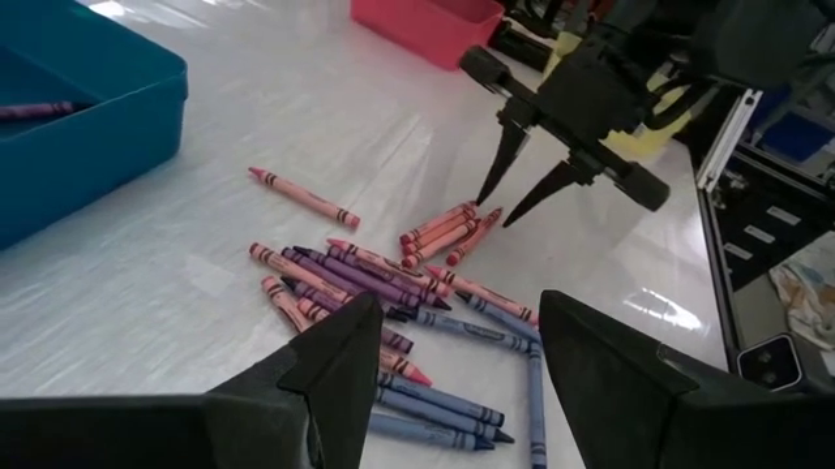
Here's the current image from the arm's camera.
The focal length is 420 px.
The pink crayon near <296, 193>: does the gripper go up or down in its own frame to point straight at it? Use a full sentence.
To aim directly at the pink crayon near <296, 193>, the end effector must shift, in its own frame, down.
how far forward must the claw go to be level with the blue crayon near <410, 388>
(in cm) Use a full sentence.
Ignoring sideways offset, the blue crayon near <410, 388> is ahead of the fingertips along the gripper's axis by 9.6 cm.
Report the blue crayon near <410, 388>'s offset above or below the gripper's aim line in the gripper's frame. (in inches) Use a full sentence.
In the gripper's frame, the vertical correction needed to align with the blue crayon near <410, 388> is 4.1 in down.
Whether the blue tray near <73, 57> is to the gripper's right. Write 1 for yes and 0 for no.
0
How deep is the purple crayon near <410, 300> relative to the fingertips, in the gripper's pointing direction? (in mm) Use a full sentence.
Counting only the direction the gripper points, the purple crayon near <410, 300> is ahead of the jaw tips by 153 mm.
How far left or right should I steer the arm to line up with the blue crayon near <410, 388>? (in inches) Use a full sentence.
The left/right gap between the gripper fingers and the blue crayon near <410, 388> measures 0.6 in left.
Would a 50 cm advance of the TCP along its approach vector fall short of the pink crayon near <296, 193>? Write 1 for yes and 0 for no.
0
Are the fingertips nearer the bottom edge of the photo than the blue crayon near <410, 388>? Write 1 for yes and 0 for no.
0.
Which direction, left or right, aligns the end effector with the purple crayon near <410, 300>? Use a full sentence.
Aligning the TCP with the purple crayon near <410, 300> requires a shift to the left.
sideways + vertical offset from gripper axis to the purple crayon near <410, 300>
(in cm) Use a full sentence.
The in-plane displacement from the gripper axis to the purple crayon near <410, 300> amounts to 1.8 cm left and 7.8 cm down.
